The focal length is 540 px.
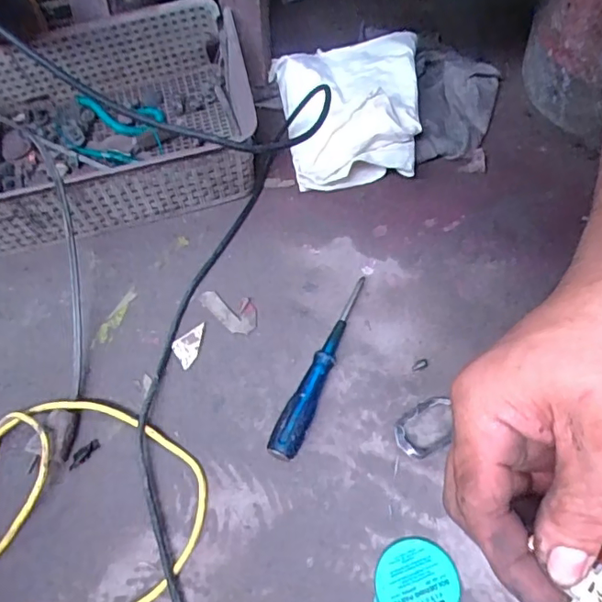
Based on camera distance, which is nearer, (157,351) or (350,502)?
(350,502)

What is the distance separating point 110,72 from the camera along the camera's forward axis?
0.68m

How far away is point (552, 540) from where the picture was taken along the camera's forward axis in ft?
0.65

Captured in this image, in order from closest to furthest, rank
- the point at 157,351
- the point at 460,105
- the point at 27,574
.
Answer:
the point at 27,574
the point at 157,351
the point at 460,105

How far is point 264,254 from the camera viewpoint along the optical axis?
0.57 meters

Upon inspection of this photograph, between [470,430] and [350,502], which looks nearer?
[470,430]

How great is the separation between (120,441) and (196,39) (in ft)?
1.61

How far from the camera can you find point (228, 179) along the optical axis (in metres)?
0.58

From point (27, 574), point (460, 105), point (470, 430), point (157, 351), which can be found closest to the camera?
point (470, 430)

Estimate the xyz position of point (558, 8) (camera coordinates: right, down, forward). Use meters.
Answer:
(0.266, -0.302, 0.554)

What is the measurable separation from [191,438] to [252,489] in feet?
0.24

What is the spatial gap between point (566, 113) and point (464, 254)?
0.21 m

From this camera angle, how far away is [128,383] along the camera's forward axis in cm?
52.0

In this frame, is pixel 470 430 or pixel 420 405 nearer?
pixel 470 430

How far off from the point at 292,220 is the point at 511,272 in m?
0.24

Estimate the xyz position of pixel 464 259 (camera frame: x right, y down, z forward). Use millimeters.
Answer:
(173, -44, 566)

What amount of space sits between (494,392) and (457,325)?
0.34 m

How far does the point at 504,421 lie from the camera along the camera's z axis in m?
0.20

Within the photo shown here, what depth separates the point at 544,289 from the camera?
535 millimetres

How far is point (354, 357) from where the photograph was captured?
0.51 meters

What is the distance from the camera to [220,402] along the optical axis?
50.3 centimetres

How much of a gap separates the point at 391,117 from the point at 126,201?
0.30 metres

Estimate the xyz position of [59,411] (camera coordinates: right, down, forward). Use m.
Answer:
(-0.222, 0.102, 0.493)
